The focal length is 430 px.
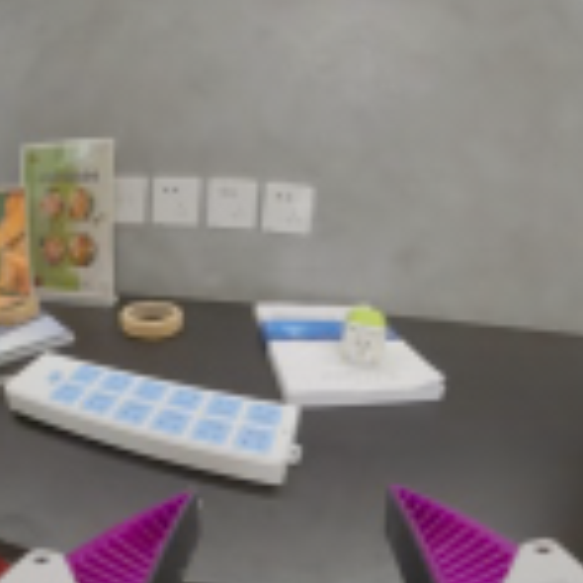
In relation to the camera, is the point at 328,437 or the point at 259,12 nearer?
the point at 328,437

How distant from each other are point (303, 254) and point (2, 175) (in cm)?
68.3

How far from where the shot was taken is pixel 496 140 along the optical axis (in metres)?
0.769

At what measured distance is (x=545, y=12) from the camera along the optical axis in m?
0.671

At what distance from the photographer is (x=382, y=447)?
454 millimetres

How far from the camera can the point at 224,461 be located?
38.2cm

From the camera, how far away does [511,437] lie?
477 millimetres

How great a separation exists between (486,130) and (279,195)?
0.440 m

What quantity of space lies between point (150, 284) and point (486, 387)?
65.3 cm

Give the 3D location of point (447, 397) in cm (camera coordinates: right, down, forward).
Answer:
(21.9, 14.5, 56.6)

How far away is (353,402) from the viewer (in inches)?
21.07

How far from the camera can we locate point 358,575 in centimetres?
28.5

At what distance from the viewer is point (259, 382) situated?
56.7cm

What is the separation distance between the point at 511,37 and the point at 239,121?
60.2 centimetres

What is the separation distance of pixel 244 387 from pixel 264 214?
1.234 ft

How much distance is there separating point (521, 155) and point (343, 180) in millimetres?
387

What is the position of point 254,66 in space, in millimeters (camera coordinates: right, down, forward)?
(-66, -422, 728)

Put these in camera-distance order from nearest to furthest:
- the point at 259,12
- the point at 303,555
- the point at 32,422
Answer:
the point at 303,555 < the point at 32,422 < the point at 259,12

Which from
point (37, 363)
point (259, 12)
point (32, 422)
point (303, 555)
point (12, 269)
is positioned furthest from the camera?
point (259, 12)

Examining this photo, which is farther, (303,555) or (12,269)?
(12,269)

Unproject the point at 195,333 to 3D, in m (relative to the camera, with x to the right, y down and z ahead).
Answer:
(-0.160, 0.068, 0.705)

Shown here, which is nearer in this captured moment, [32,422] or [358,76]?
[32,422]

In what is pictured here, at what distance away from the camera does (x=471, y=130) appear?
76.5cm
